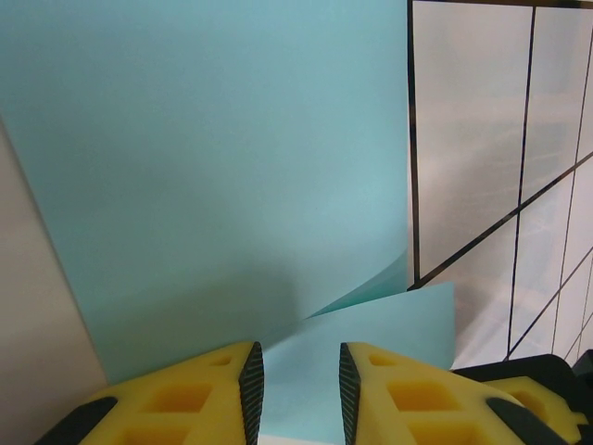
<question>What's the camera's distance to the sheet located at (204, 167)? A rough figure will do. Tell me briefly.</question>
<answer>Looking through the camera, the sheet located at (204, 167) is about 3 in away.</answer>
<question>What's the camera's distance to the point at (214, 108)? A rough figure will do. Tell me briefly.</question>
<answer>Looking through the camera, the point at (214, 108) is about 3 in away.</answer>
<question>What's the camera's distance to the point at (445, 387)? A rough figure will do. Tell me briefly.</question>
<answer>Looking through the camera, the point at (445, 387) is about 3 in away.</answer>
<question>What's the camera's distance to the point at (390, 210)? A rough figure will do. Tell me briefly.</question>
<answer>Looking through the camera, the point at (390, 210) is about 5 in away.</answer>
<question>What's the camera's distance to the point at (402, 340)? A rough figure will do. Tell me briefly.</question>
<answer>Looking through the camera, the point at (402, 340) is about 6 in away.</answer>
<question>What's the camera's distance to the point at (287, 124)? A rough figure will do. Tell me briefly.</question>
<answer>Looking through the camera, the point at (287, 124) is about 3 in away.</answer>
